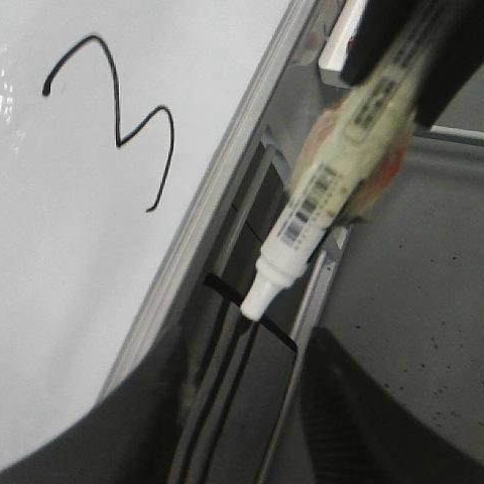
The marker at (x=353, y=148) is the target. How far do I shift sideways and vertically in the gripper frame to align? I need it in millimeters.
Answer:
28 mm right / 45 mm up
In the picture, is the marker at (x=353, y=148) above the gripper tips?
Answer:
yes
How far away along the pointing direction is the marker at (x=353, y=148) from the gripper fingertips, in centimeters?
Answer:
~2.8 cm
